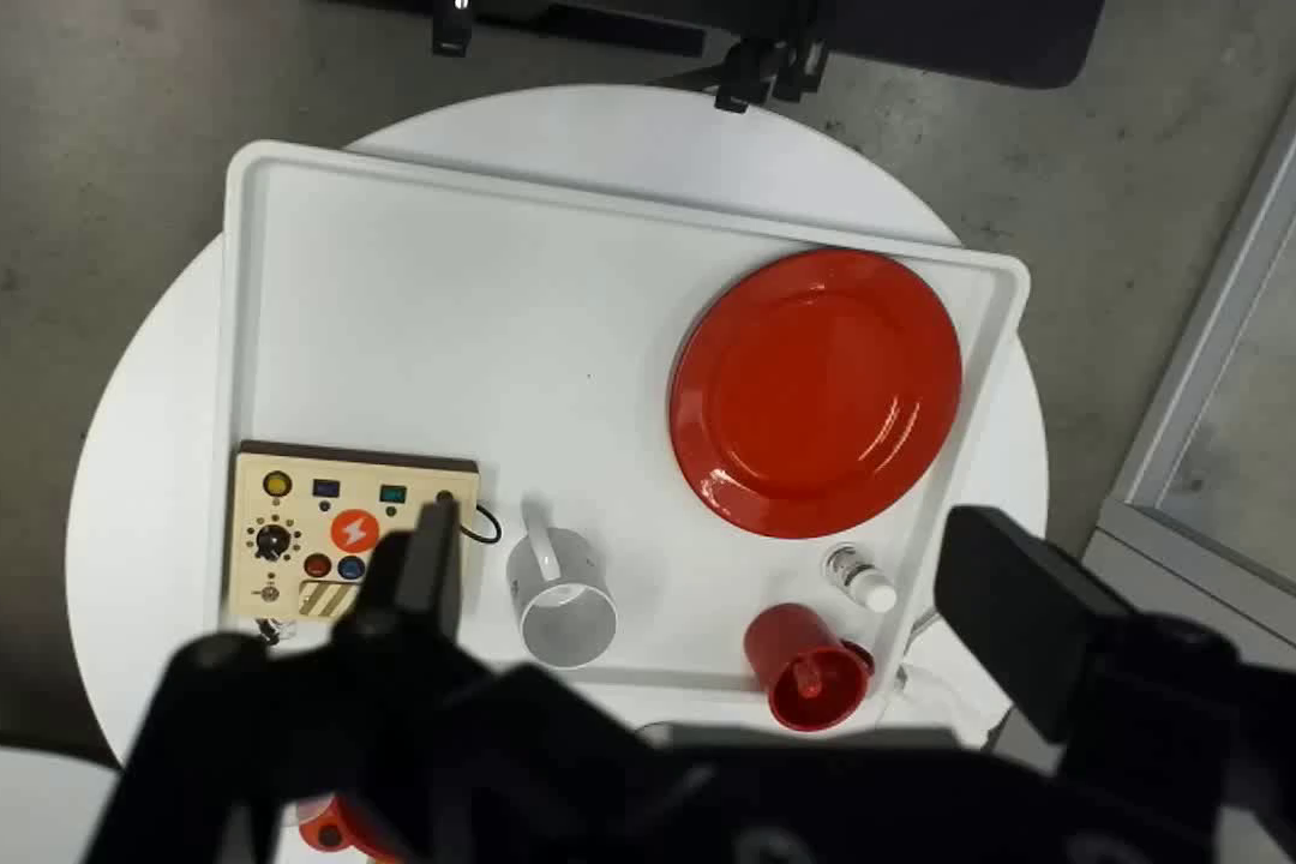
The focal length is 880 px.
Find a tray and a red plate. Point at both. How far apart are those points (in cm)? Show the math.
Tray: pixel (462, 307), depth ≈ 71.6 cm
Red plate: pixel (814, 397), depth ≈ 76.7 cm
Difference across the image ≈ 31.1 cm
Depth difference = 76.7 - 71.6 = 5.1 cm
Total distance = sqrt(difference across the image^2 + depth difference^2) = sqrt(31.1^2 + 5.1^2) = 31.5 cm
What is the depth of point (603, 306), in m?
0.729
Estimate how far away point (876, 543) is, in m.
0.834
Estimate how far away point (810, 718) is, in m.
0.843
